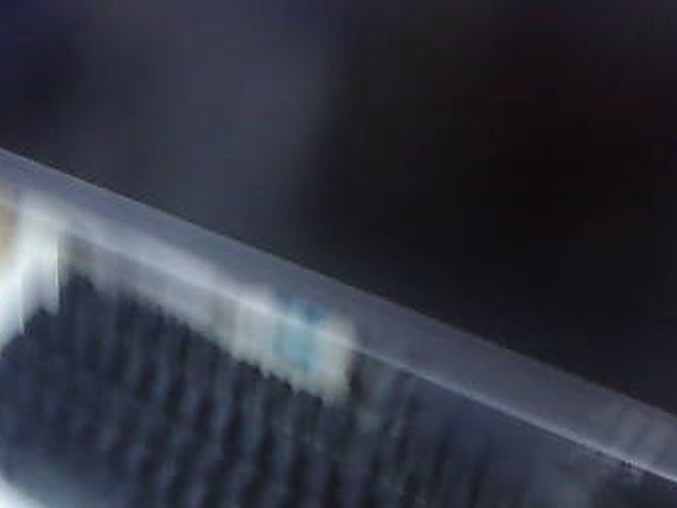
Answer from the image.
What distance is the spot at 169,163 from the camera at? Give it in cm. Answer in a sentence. Along the camera's viewing axis, the spot at 169,163 is 33.5cm out.
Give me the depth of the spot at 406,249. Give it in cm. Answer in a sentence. The spot at 406,249 lies at roughly 30.5cm from the camera.
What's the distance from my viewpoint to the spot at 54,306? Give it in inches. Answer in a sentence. The spot at 54,306 lies at roughly 19.2in from the camera.
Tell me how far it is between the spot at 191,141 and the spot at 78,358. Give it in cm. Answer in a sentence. From the spot at 191,141 to the spot at 78,358 it is 18.9cm.
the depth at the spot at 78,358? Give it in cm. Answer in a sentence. The range from the camera to the spot at 78,358 is 46.2cm.
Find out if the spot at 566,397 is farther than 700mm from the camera No
